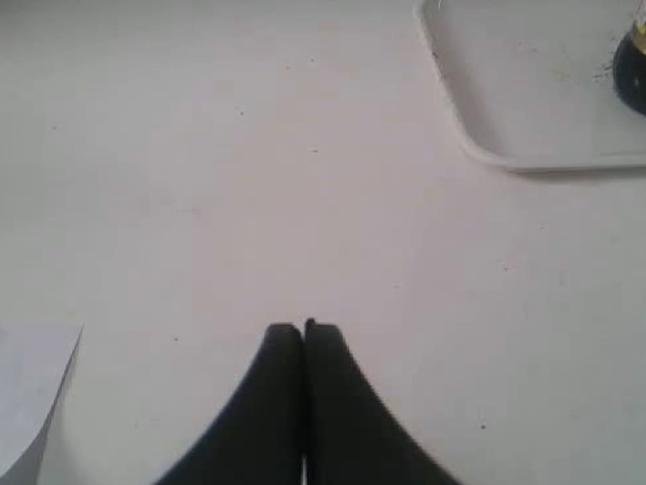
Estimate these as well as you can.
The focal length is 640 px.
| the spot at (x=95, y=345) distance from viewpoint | 27.2 cm |
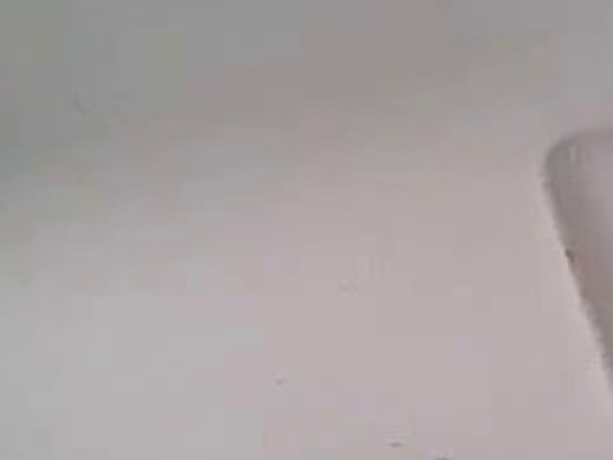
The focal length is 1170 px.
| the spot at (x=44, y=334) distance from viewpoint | 50.4 cm |
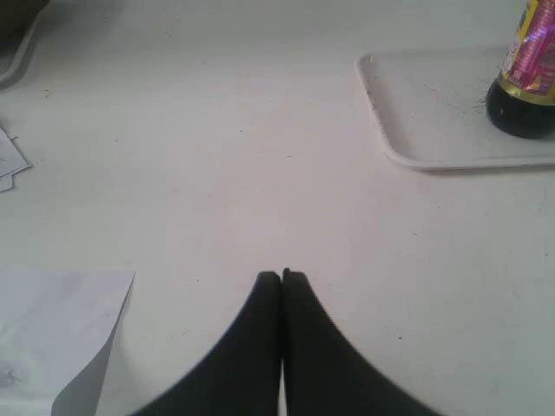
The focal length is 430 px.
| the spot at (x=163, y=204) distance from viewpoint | 32.4 cm |
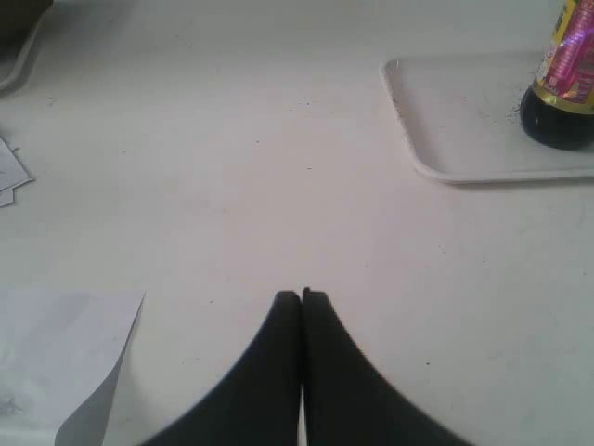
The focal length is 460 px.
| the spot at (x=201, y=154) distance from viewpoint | 38.3 cm |
